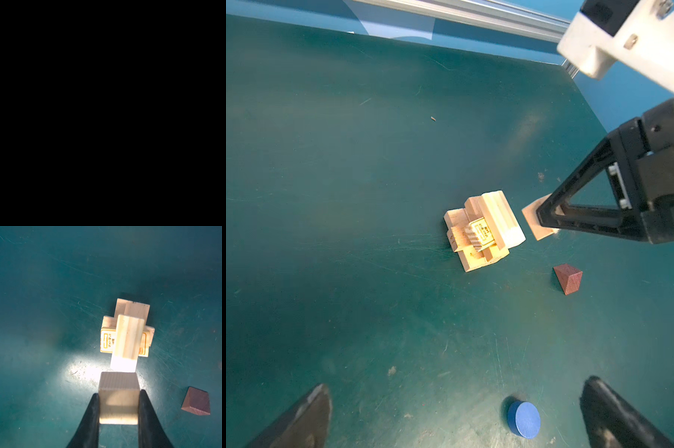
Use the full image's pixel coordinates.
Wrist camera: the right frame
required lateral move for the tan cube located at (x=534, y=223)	Right
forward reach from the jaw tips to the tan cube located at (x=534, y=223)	0.14 m
